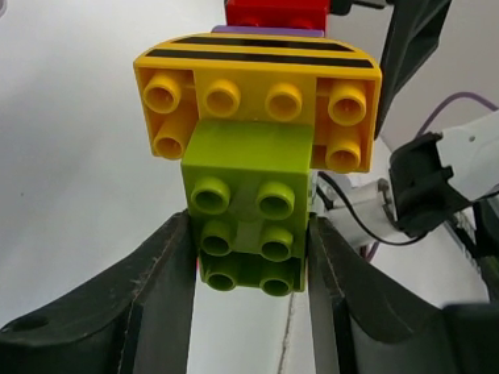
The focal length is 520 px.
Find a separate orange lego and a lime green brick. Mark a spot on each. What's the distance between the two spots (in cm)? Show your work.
Separate orange lego: at (320, 83), depth ≈ 13.3 cm
Lime green brick: at (245, 169), depth ≈ 12.5 cm
Difference in the image plane ≈ 2.9 cm
Depth difference = 13.3 - 12.5 = 0.8 cm
Total distance = √(difference in the image plane² + depth difference²) = √(2.9² + 0.8²) = 3.0 cm
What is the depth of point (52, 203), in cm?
32.5
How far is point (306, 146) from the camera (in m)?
0.131
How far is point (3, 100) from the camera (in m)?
0.324
